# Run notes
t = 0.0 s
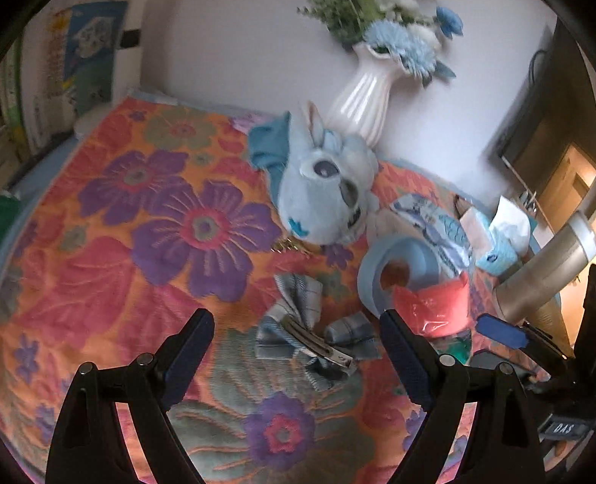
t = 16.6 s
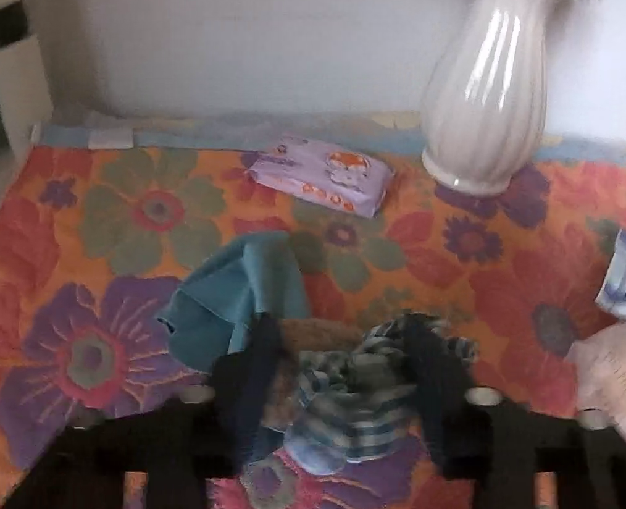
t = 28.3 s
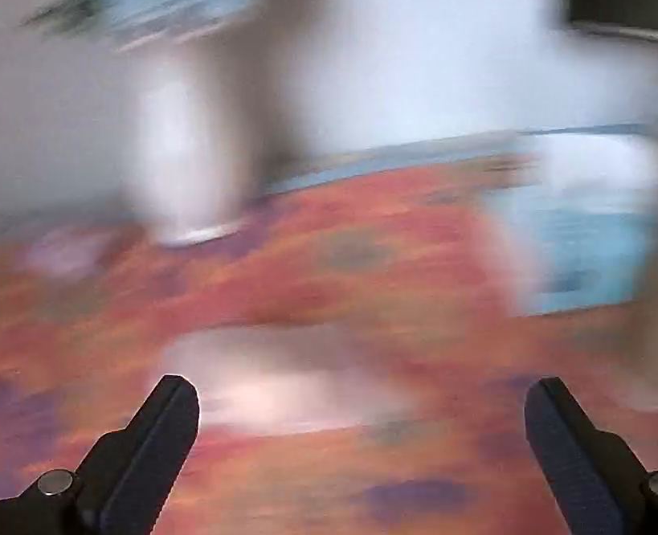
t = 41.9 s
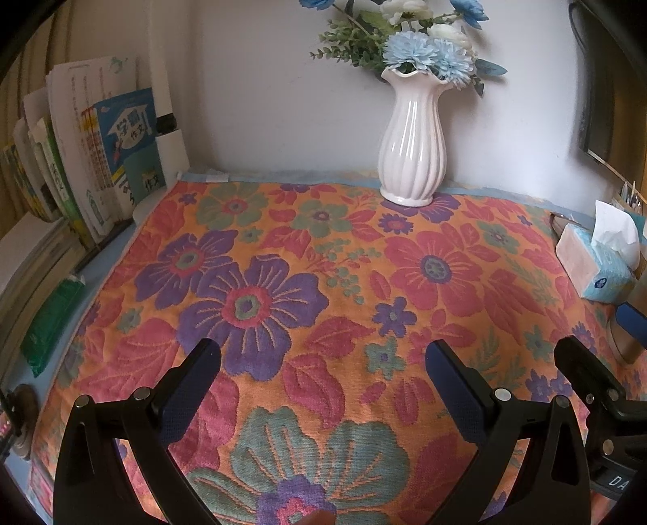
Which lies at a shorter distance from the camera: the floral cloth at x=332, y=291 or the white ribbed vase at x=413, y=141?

floral cloth

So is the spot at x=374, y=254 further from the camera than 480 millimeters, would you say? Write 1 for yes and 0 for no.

0

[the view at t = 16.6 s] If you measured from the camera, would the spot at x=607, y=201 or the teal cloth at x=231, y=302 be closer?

teal cloth at x=231, y=302

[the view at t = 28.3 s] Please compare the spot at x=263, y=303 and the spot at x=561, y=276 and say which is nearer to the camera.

spot at x=561, y=276

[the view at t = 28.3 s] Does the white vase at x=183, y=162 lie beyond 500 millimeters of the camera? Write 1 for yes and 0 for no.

0

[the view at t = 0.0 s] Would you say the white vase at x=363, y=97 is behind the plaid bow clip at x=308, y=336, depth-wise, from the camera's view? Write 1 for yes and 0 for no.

1

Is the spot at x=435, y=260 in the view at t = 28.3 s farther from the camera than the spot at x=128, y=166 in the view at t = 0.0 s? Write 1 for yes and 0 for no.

1

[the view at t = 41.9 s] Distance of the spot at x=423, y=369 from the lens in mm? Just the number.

134

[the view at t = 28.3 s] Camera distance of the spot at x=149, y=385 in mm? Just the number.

264

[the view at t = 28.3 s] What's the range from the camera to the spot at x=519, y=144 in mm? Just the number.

511

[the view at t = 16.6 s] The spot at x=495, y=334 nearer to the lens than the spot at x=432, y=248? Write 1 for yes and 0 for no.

1

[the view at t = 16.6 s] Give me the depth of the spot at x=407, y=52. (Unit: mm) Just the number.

279

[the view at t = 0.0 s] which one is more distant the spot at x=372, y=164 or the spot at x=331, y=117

spot at x=331, y=117

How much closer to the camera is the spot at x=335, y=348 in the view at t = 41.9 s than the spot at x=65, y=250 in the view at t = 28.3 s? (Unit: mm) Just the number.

190

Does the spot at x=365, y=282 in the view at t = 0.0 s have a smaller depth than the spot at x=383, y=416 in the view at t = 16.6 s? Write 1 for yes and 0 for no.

0

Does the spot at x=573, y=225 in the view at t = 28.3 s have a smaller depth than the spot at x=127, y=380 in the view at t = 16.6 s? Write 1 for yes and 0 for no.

0

